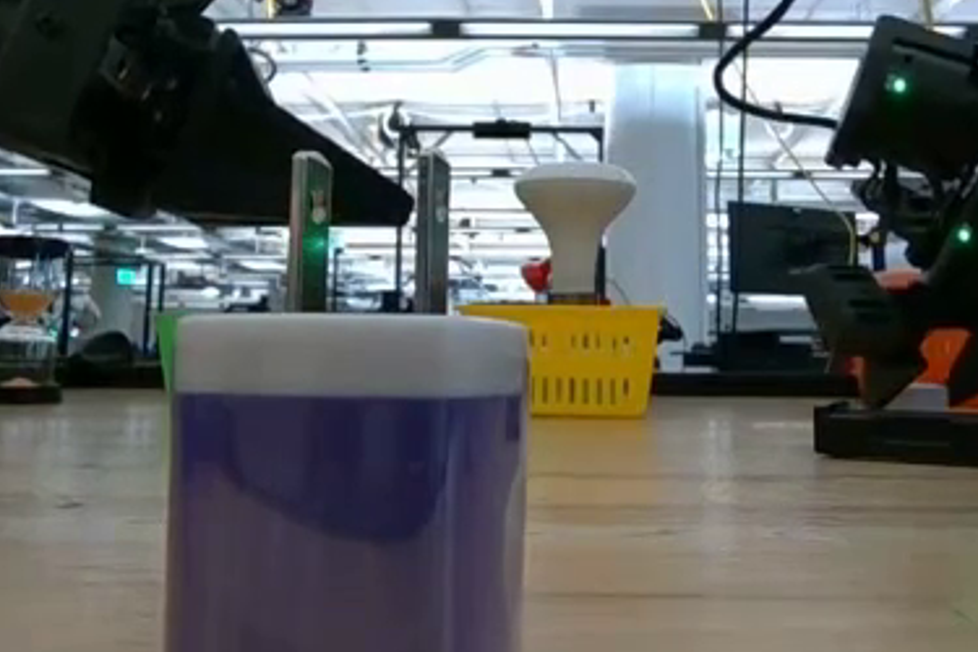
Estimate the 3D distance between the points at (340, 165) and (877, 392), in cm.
34.9
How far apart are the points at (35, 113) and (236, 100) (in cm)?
7.9
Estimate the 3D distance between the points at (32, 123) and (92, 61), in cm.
1.9
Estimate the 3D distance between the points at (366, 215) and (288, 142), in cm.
3.4
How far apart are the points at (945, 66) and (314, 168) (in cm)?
29.3
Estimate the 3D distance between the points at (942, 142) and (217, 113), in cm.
31.0
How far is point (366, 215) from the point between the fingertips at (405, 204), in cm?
1.6
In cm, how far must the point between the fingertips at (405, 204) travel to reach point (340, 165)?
2.7
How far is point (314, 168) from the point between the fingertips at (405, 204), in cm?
3.4
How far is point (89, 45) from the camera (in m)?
0.193
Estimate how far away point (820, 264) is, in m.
0.455
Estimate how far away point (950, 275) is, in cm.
44.2
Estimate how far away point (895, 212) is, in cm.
47.6
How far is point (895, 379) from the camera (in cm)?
45.9
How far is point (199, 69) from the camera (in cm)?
25.0
